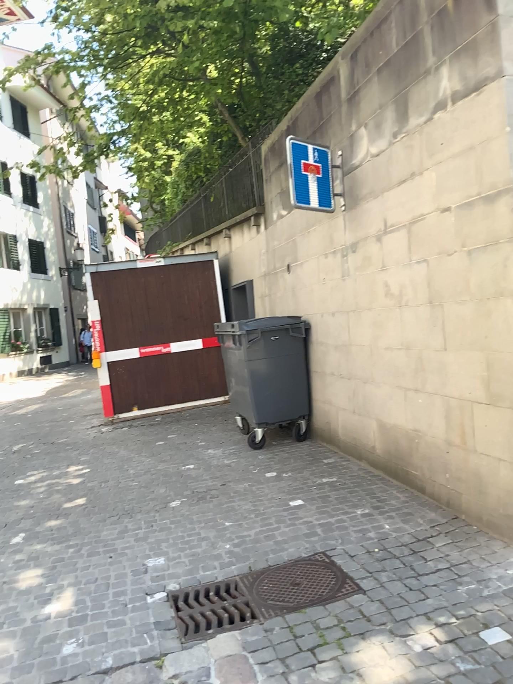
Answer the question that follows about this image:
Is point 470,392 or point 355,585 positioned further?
point 470,392

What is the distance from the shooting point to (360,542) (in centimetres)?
333

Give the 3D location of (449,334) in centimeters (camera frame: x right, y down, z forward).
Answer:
(117, -4, 349)

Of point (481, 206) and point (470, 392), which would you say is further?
point (470, 392)

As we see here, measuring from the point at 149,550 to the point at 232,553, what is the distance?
55cm

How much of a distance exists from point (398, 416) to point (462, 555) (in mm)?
1327

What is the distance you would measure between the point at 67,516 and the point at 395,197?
3367 mm

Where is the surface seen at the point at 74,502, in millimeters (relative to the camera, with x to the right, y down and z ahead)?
(-1470, 1306, 4582)

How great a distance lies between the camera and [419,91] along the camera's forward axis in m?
3.62

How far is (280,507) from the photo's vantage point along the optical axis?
159 inches

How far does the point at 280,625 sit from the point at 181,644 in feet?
1.47

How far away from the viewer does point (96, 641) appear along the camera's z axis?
103 inches

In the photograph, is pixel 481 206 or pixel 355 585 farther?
pixel 481 206

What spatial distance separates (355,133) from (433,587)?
3.41 meters

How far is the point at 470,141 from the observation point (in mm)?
3176

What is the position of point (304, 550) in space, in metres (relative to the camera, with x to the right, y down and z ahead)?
(0.27, 1.23, 3.32)

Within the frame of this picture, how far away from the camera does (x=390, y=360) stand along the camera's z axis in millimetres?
4270

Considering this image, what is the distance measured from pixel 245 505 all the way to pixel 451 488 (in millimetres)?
1465

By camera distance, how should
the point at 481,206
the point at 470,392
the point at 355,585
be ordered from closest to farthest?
the point at 355,585
the point at 481,206
the point at 470,392

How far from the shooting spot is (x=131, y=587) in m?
3.11

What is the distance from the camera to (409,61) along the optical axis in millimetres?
3732

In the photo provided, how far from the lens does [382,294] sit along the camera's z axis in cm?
432

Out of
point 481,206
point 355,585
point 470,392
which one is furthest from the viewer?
point 470,392
